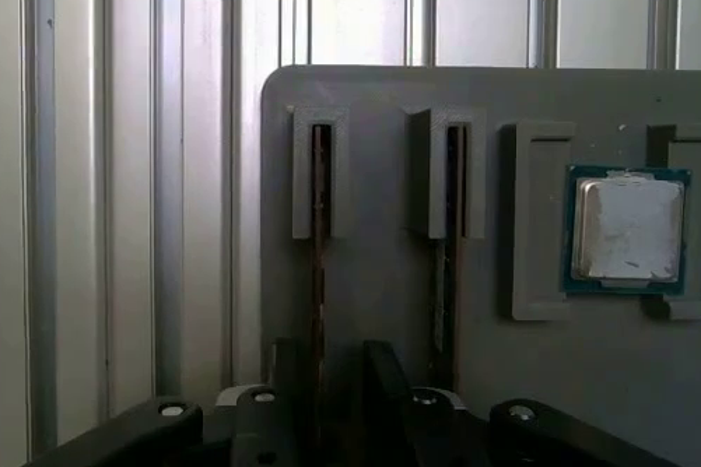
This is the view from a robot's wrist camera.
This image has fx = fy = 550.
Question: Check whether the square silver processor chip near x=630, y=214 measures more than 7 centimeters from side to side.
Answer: No

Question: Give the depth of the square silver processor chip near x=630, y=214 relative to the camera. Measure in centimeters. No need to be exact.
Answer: 16 centimeters

